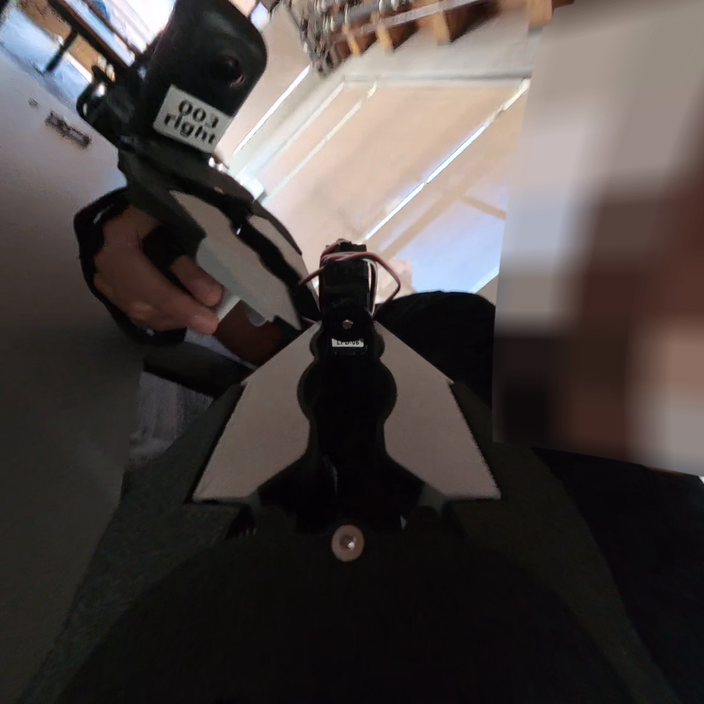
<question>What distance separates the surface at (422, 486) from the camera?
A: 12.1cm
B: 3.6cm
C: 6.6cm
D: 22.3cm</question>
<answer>C</answer>
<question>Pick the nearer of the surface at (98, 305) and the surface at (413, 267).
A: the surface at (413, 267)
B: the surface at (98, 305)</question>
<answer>B</answer>
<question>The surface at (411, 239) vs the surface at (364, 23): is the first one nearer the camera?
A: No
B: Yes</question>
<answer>B</answer>
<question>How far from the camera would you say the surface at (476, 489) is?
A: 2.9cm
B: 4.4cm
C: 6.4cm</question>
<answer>C</answer>
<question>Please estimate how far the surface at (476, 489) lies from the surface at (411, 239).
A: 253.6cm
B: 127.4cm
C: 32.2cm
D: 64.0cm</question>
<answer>A</answer>
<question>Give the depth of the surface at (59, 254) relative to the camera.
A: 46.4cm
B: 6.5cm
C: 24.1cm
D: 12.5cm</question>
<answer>C</answer>
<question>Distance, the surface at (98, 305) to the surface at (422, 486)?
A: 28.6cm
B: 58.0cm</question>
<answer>A</answer>
